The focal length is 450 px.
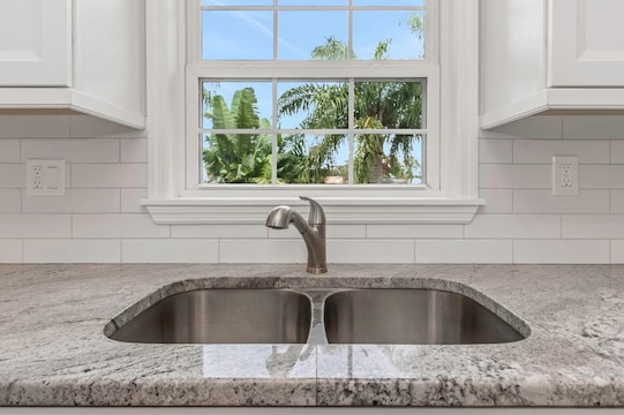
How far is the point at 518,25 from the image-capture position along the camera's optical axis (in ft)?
3.58

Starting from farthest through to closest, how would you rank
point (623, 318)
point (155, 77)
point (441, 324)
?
1. point (155, 77)
2. point (441, 324)
3. point (623, 318)

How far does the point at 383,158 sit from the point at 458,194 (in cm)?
28

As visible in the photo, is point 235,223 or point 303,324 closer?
point 303,324

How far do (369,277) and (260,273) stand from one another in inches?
11.9

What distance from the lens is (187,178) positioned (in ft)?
4.93

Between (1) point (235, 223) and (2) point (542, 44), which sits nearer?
(2) point (542, 44)

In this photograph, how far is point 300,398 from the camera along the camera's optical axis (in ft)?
1.93

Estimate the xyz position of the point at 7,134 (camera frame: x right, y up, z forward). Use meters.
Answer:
(-0.91, 0.22, 1.37)

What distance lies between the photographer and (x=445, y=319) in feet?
3.77

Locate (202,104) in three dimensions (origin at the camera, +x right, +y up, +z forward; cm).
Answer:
(-37, 35, 153)

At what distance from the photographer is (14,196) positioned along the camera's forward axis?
1.40 m

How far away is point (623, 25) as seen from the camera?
947mm

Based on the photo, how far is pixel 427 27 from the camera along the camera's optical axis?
1.49 metres

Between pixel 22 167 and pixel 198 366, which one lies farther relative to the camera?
pixel 22 167

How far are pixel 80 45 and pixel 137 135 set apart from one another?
0.40m

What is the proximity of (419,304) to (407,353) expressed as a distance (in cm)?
54

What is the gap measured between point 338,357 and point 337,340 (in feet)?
1.73

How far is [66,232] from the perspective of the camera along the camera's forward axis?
1396 mm

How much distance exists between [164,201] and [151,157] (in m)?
0.14

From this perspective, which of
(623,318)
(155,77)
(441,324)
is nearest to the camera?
(623,318)

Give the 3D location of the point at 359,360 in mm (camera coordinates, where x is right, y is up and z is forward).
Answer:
(68, -218, 643)

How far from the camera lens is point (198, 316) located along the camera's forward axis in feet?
3.90
